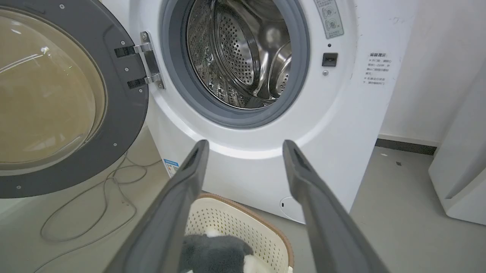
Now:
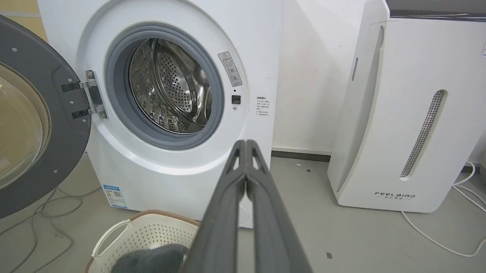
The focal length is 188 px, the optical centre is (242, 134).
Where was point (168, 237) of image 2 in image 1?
[226, 224]
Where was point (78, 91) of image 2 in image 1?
[133, 57]
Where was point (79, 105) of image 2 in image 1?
[134, 73]
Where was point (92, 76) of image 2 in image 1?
[146, 39]
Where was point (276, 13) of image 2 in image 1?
out of view
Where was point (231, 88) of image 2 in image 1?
[324, 42]
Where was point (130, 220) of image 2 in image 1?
hidden
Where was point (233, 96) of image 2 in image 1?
[325, 54]
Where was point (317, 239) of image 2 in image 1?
[414, 259]
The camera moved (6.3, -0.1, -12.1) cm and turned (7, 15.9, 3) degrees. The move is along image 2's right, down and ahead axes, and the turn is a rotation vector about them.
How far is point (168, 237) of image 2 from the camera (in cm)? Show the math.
Same point in image 1: (226, 224)
Lens distortion: small
Without the rotation = (226, 224) rotated by (-7, -15.9, -3) degrees = (174, 264)
Disparity in y = 264 - 237 = 27 px
Pixels from centre = 264 - 134 = 130 px
Depth = (focal length * move down - pixels from centre * move ahead) / disparity = (188 * (-0.1) - 130 * (-12.1)) / 27 = (-18.8 - (-1573)) / 27 = 1554.2 / 27 = 57.6 cm
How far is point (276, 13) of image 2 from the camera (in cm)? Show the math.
Same point in image 1: out of view, so can't triangulate
Depth: about 35.8 cm
